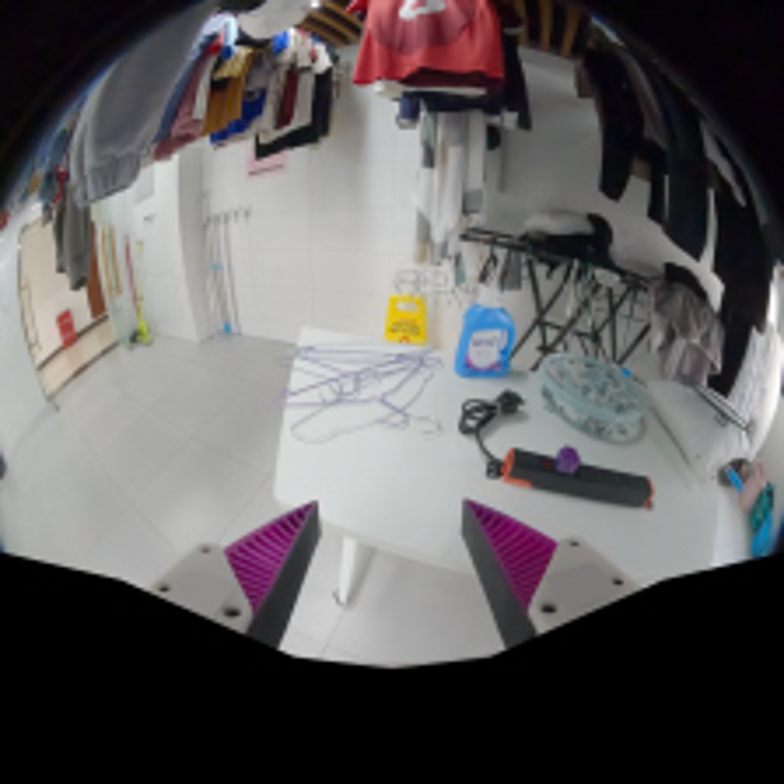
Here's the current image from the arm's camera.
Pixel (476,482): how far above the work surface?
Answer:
roughly 0.0 cm
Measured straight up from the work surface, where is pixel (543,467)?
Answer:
roughly 4.1 cm
